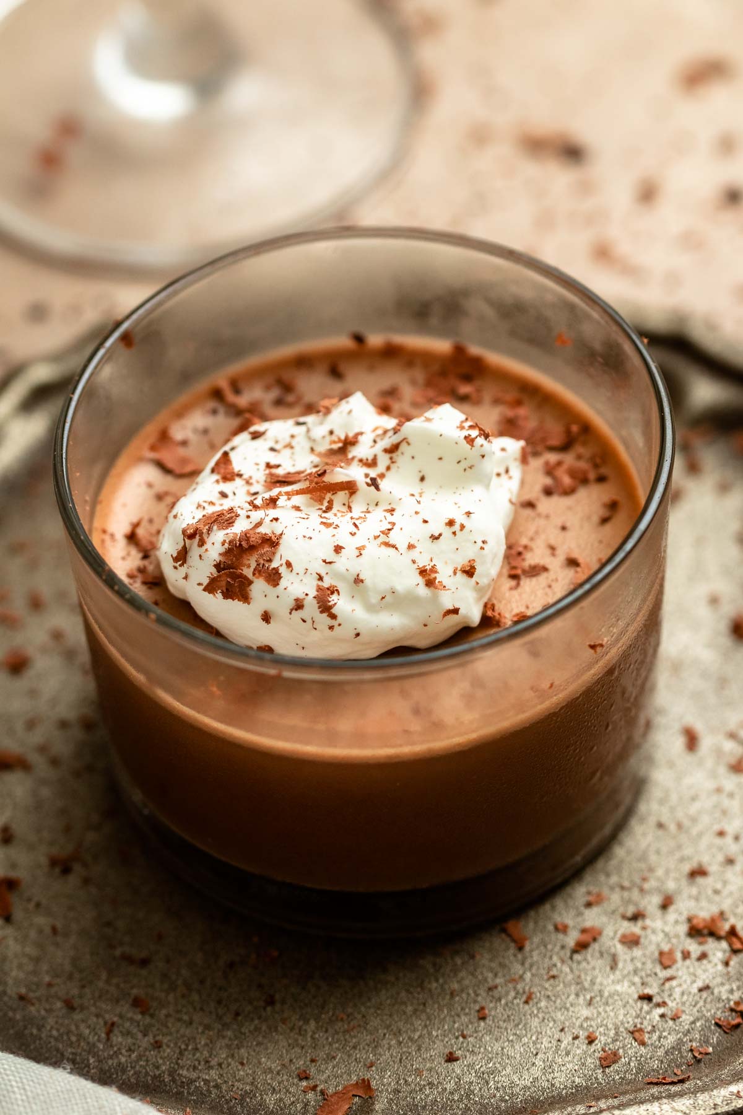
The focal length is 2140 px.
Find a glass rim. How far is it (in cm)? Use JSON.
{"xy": [364, 663], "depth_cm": 27.0}
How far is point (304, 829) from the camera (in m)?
0.293
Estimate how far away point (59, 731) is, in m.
0.344
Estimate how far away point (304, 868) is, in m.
0.301
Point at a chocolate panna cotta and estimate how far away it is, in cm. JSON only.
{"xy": [378, 721], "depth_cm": 27.7}
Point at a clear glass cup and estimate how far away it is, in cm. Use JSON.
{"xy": [394, 725], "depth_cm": 27.7}
